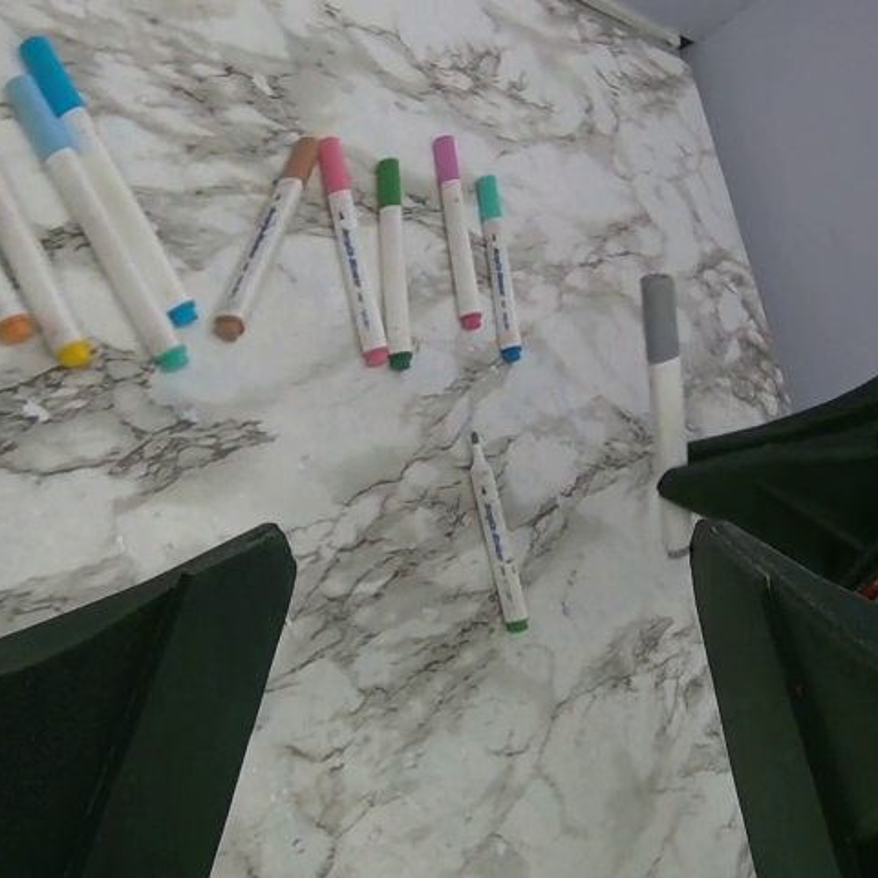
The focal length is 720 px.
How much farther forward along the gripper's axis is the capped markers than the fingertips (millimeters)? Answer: 245
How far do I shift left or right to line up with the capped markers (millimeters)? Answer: left 62
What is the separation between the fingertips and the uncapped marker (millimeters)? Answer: 245
